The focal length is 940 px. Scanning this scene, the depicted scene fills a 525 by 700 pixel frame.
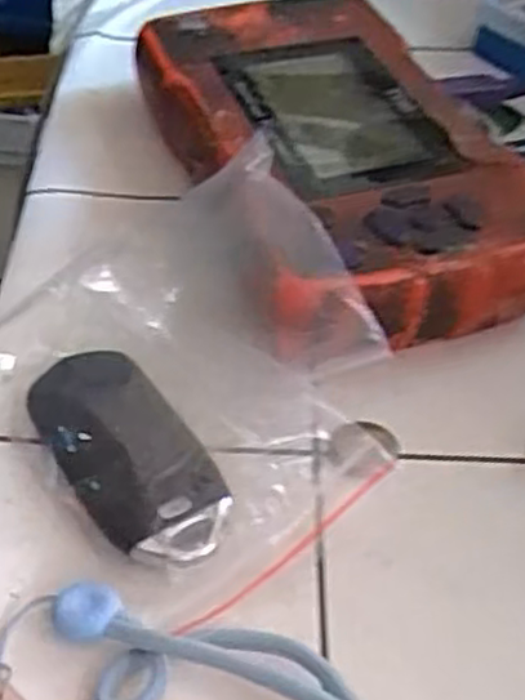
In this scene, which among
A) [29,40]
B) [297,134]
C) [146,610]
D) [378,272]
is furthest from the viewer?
[29,40]

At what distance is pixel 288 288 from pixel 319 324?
0.045ft

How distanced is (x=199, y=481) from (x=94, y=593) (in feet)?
0.132

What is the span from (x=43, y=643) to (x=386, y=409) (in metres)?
0.119

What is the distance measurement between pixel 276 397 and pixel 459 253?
0.068 m

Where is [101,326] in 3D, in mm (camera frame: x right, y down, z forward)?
(-45, -6, 264)

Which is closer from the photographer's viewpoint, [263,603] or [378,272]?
[263,603]

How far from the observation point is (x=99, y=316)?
0.264 metres

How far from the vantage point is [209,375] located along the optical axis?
0.860 feet

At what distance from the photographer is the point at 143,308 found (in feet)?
0.878

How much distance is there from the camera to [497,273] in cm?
28.2

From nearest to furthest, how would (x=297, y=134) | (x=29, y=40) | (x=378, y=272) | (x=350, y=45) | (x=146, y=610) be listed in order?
(x=146, y=610), (x=378, y=272), (x=297, y=134), (x=350, y=45), (x=29, y=40)

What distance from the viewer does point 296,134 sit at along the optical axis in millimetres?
317

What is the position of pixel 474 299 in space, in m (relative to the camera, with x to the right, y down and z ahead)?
(0.063, -0.015, 0.287)

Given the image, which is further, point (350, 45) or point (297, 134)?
point (350, 45)

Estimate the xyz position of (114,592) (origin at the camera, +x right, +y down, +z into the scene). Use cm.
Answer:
(-3.6, 5.9, 22.2)

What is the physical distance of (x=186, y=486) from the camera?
0.239 m

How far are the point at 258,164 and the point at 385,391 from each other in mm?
77

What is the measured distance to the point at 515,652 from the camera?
0.225 meters

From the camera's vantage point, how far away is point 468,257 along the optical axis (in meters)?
0.276

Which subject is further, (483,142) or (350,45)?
(350,45)

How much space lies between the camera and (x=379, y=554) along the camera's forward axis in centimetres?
24.1

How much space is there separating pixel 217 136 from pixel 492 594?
6.98 inches
